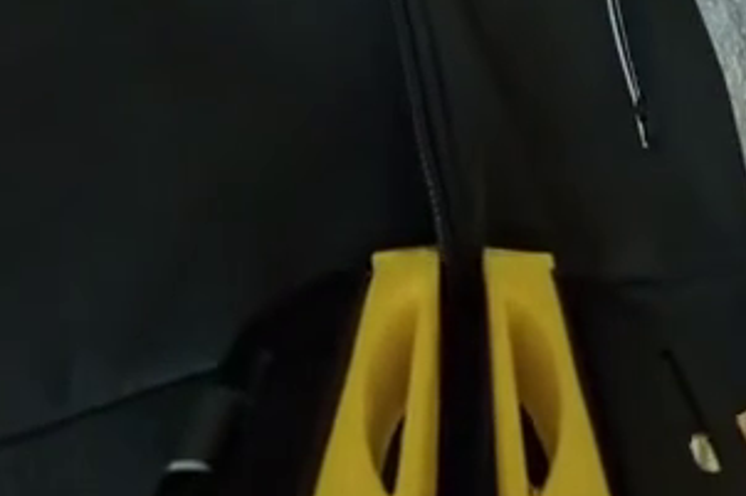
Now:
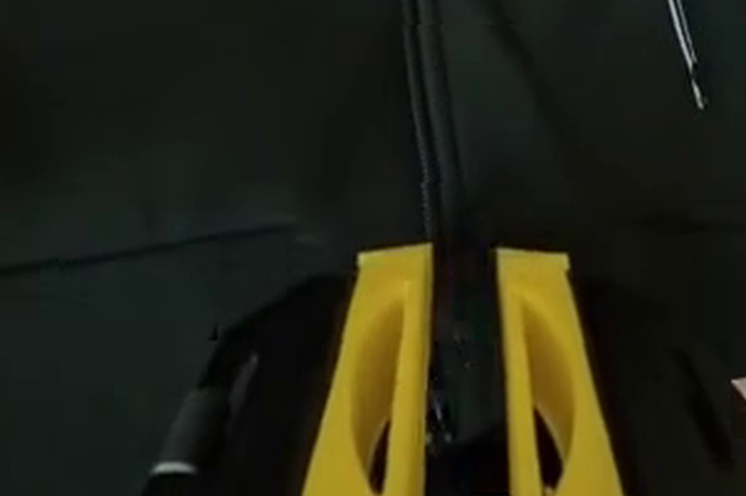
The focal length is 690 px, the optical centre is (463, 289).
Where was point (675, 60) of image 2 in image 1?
[620, 87]
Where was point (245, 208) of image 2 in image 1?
[179, 343]
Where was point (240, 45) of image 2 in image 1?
[161, 104]
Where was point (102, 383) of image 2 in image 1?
out of view
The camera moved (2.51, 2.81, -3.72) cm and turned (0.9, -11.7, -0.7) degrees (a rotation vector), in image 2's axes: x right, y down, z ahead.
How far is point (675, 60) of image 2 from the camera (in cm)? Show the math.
In image 1: (620, 87)
Lens distortion: too large to triangulate
Depth by eye ≈ 28.8 cm
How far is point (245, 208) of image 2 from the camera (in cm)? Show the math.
In image 1: (179, 343)
Lens distortion: too large to triangulate
Depth by eye ≈ 14.9 cm
